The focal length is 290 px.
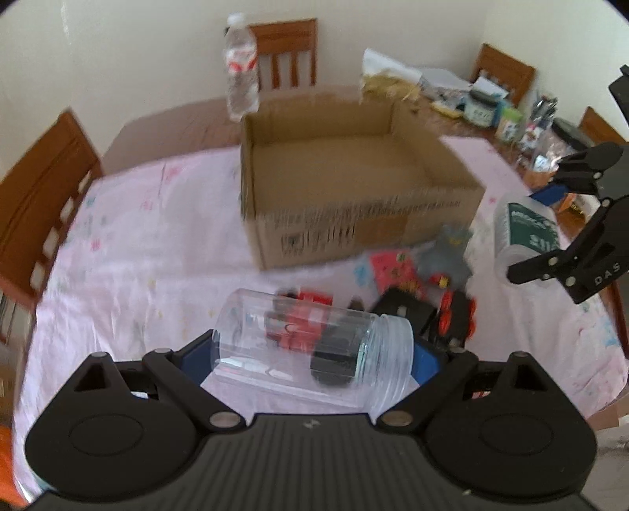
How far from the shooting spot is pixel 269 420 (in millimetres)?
59

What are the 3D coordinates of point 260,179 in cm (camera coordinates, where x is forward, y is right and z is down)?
(37.1, -6.6, -11.1)

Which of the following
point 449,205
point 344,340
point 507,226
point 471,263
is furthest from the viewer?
point 471,263

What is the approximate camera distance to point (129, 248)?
31.4cm

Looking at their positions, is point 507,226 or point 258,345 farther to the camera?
point 507,226

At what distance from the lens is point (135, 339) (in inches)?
9.60

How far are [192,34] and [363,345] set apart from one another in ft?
4.444

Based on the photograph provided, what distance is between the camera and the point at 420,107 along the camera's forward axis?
1.885 ft

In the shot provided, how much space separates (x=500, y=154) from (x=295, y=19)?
1043 millimetres

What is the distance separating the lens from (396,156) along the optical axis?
1.346 feet

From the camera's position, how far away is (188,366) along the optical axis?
10.2cm

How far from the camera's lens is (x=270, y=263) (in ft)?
0.927

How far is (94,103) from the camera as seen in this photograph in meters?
0.943

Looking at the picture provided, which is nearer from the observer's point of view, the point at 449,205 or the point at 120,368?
the point at 120,368

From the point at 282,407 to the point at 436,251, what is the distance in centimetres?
19.9

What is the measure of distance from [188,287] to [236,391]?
0.119 metres

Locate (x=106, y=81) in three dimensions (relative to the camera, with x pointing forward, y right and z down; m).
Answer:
(0.889, -0.931, -0.833)

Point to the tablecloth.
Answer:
(129, 255)

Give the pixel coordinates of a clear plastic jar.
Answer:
[310,346]
